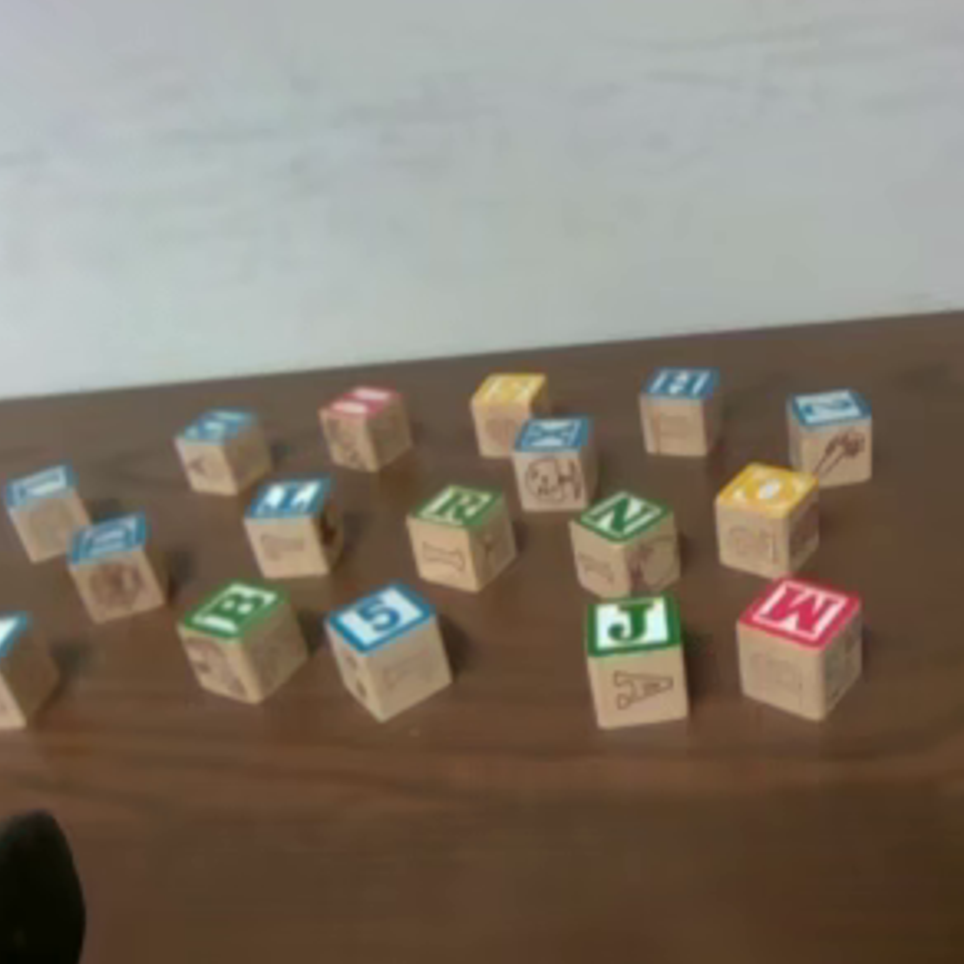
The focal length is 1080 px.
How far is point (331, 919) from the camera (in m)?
0.298
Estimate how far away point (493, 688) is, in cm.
37.3
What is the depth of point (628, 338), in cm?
61.4
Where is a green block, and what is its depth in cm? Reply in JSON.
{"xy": [632, 625], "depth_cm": 34.1}
